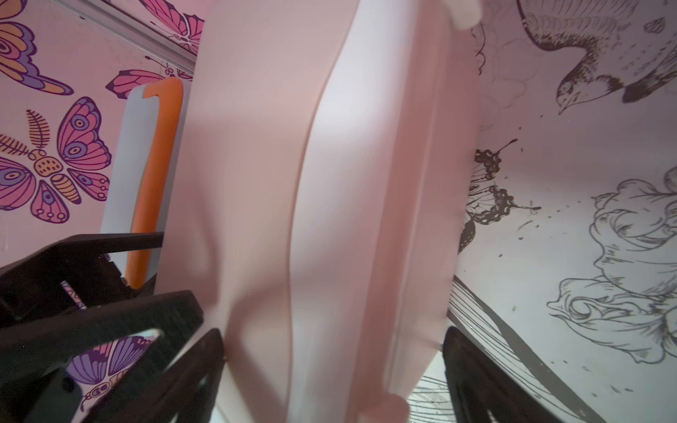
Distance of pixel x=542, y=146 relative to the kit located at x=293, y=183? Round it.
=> ~7 in
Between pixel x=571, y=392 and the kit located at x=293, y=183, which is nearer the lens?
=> It's the kit located at x=293, y=183.
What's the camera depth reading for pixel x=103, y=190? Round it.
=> Approximately 18 in.
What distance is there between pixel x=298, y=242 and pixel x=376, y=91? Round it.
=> It comes to 2 in.
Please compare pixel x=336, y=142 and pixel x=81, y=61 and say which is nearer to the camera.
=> pixel x=336, y=142
